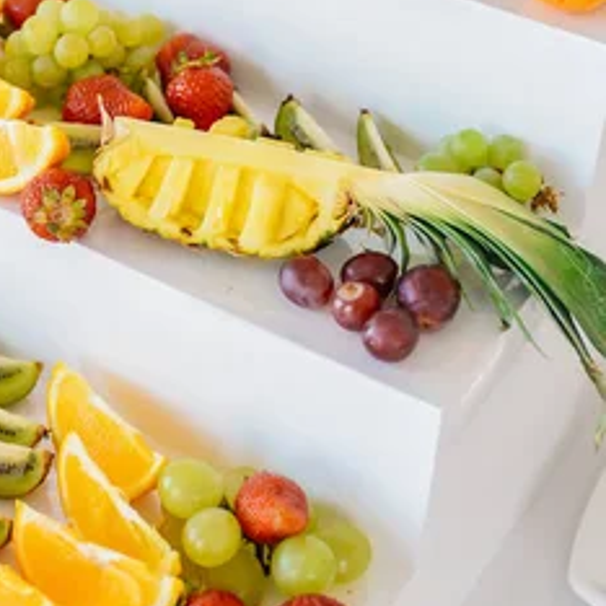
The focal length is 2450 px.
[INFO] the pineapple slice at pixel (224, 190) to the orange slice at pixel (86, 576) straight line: 18.0 centimeters
